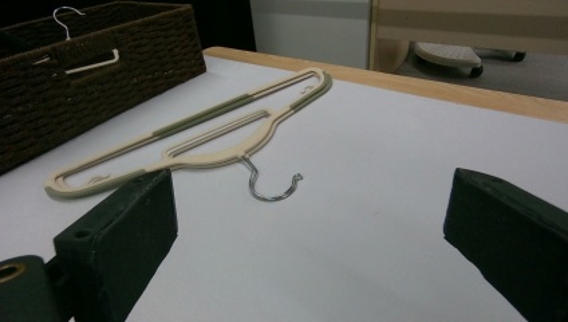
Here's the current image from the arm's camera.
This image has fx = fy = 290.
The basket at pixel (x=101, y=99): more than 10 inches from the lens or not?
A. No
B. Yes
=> B
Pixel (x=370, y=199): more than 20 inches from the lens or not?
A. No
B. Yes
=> A
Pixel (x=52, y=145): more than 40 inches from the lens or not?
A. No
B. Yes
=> A
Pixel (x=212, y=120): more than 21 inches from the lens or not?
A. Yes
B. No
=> B
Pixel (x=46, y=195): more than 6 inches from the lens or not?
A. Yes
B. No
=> A
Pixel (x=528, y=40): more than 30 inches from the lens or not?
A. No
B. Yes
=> B
